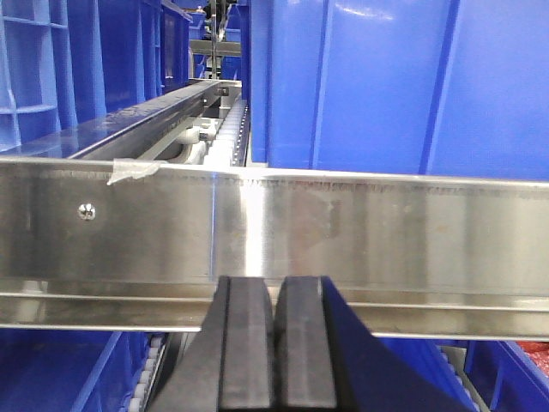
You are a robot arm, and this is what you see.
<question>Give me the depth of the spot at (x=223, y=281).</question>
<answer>Looks like 109 mm.</answer>
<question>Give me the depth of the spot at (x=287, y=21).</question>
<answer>Looks like 230 mm.</answer>
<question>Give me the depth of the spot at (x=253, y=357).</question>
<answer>Looks like 83 mm.</answer>
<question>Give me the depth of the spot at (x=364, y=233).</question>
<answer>Looks like 223 mm.</answer>
